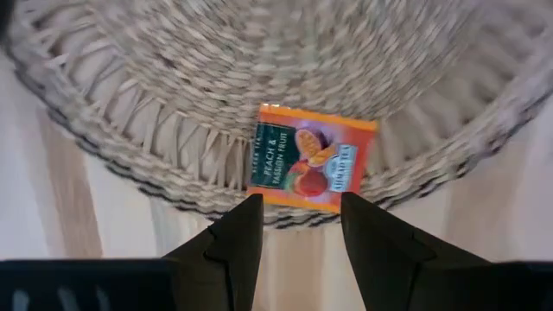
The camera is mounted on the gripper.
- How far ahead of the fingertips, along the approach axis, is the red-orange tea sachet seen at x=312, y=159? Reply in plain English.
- 8.2 cm more.
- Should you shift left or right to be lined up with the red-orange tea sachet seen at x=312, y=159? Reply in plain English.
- Right, no doubt.
